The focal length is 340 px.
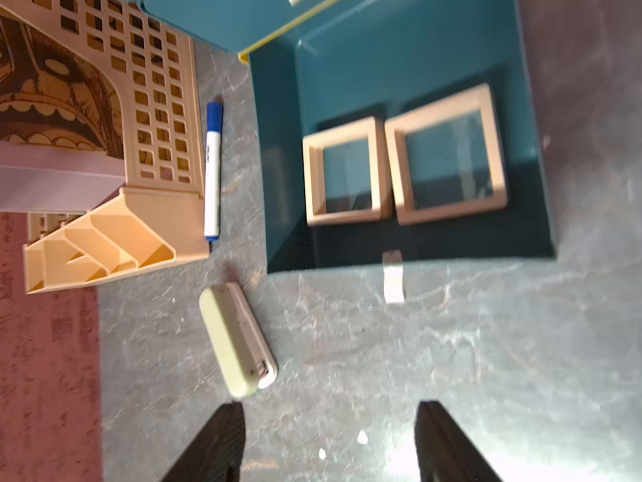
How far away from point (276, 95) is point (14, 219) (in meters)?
0.55

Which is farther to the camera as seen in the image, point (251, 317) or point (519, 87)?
point (251, 317)

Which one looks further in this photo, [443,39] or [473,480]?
[443,39]

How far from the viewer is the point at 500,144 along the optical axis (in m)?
0.20

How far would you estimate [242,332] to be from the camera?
33.5 centimetres

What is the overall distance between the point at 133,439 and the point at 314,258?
0.43 m

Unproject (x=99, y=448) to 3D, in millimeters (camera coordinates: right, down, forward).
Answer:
(-401, 348, 631)

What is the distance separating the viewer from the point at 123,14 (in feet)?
1.18

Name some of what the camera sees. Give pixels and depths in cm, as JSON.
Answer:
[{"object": "open teal drawer", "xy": [371, 77], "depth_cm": 26.7}]

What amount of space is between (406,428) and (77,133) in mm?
372

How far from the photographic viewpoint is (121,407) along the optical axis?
21.22 inches

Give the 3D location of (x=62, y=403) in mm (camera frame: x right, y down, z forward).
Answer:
(-441, 257, 594)

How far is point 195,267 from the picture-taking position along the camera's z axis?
1.384ft

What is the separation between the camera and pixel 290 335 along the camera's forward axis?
1.083 feet

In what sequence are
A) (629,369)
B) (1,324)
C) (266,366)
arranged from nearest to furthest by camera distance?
(629,369), (266,366), (1,324)

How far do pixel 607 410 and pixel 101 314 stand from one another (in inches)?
26.09

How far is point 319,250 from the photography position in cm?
30.4

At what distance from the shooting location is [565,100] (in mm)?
198
